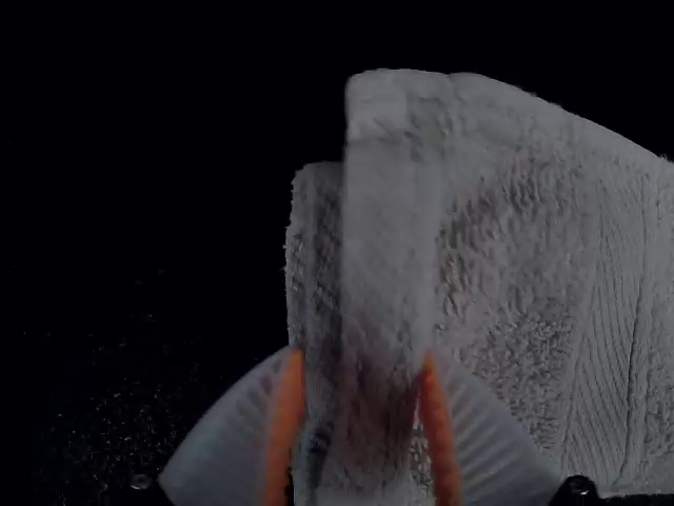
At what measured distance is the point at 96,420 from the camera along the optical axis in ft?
0.440

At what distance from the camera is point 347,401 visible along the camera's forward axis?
0.434 feet

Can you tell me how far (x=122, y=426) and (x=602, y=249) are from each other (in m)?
0.142

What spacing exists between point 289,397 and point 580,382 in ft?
0.289

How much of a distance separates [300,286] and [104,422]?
66 mm

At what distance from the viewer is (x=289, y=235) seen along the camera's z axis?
13.7cm

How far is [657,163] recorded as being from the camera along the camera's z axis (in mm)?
165

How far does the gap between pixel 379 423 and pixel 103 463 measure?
7.6 cm

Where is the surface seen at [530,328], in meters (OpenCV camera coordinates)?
(0.044, 0.018, 0.152)

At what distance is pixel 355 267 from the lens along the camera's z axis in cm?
13.3

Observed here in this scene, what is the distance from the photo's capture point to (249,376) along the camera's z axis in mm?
118

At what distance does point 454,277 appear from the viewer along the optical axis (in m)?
0.143

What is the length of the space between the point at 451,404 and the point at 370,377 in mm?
26

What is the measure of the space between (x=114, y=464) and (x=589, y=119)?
168mm

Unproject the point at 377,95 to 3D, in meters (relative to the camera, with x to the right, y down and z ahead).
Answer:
(0.002, -0.040, 0.135)

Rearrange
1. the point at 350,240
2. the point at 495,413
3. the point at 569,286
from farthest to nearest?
the point at 569,286, the point at 350,240, the point at 495,413

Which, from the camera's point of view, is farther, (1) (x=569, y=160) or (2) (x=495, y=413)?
(1) (x=569, y=160)

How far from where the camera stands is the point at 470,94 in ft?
0.464

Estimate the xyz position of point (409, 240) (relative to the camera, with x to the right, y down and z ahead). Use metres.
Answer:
(0.010, -0.005, 0.135)

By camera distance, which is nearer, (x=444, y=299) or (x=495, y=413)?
(x=495, y=413)

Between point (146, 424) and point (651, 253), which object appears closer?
point (146, 424)

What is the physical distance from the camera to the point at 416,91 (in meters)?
0.137

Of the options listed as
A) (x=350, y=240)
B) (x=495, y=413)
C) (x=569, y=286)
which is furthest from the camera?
(x=569, y=286)
